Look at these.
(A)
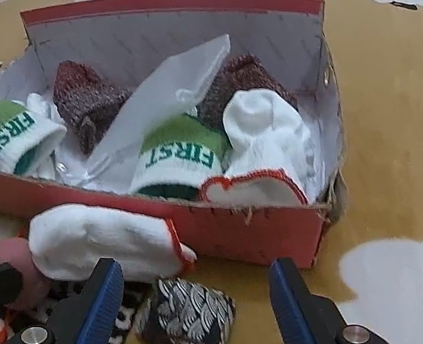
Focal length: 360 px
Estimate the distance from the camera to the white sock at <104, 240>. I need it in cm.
15.3

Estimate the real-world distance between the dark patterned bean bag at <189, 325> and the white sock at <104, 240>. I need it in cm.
5.3

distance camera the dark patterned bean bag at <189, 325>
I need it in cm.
13.4

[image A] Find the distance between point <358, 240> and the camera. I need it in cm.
19.2

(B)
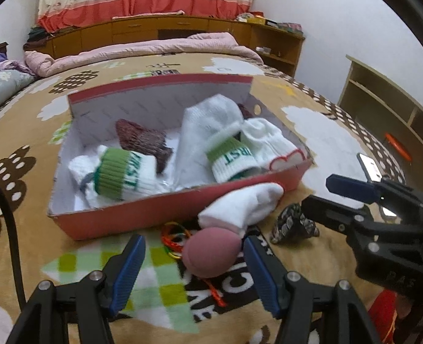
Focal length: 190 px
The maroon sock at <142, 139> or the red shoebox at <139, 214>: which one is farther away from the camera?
maroon sock

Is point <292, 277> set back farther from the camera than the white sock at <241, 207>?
No.

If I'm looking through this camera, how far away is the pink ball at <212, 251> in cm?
11.8

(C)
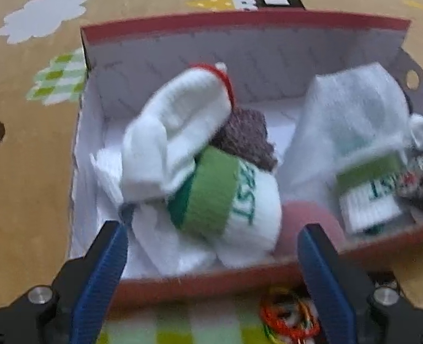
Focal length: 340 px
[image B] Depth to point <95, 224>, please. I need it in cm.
13.3

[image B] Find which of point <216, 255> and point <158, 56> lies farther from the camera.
point <158, 56>

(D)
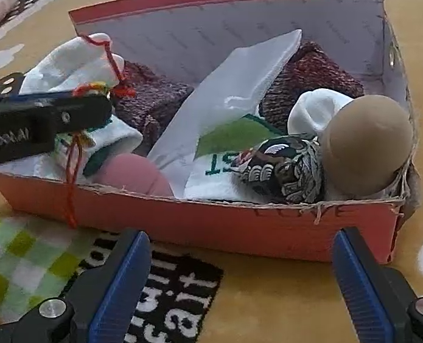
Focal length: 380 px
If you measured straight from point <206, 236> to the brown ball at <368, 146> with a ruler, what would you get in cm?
9.2

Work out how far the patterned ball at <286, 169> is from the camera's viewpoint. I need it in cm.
15.7

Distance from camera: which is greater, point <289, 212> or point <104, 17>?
point <104, 17>

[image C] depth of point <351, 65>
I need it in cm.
27.4

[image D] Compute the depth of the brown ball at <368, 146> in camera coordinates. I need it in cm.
14.1

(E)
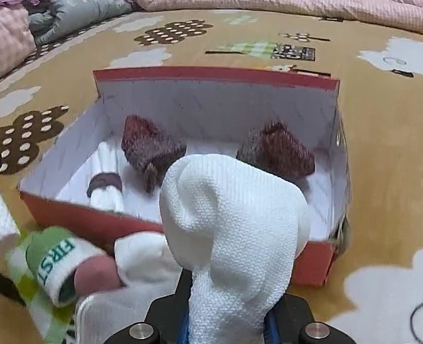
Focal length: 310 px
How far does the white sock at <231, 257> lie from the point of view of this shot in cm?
8.7

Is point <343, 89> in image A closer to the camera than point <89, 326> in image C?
No.

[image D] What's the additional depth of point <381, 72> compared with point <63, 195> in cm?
5.1

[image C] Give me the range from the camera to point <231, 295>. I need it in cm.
18.8

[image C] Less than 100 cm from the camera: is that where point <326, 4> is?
Yes.

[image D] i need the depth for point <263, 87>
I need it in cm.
18.8

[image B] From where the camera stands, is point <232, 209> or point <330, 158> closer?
point <232, 209>

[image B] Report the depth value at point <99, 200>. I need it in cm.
14.0

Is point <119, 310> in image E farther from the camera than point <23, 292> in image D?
No.

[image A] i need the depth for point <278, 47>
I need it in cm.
26.5

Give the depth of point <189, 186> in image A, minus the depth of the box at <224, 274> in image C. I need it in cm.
3.8

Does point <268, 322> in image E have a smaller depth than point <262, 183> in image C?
Yes.

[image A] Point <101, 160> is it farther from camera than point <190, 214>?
Yes.

